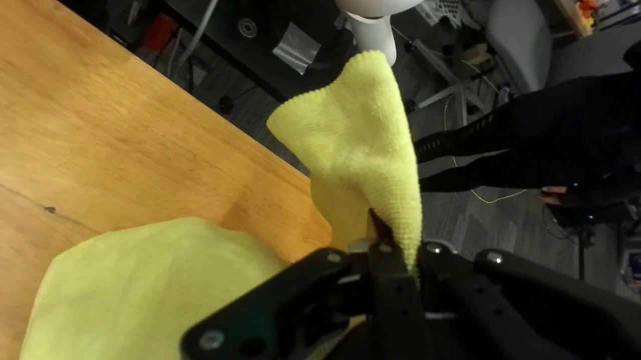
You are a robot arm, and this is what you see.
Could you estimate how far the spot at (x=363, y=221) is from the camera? about 6.7 in
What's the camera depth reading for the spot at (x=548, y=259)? about 97.8 in
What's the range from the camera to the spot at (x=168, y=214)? about 12.2 in
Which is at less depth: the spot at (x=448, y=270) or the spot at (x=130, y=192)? the spot at (x=448, y=270)
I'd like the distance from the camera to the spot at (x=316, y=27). about 16.1 in
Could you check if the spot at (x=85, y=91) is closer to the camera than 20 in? yes
